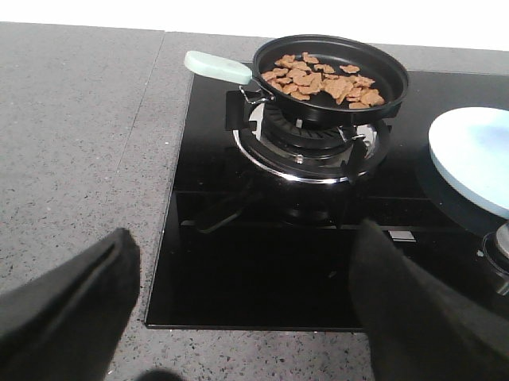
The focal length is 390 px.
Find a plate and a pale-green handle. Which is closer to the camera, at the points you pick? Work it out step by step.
Plate: at (469, 136), depth ≈ 48.1 cm
Pale-green handle: at (207, 65), depth ≈ 33.5 cm
Compare the depths: 33.5 < 48.1
Closer to the camera: pale-green handle
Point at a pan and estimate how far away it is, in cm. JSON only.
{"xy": [335, 51], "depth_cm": 47.7}
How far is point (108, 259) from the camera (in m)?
0.09
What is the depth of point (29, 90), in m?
0.51
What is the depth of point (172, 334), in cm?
28.7
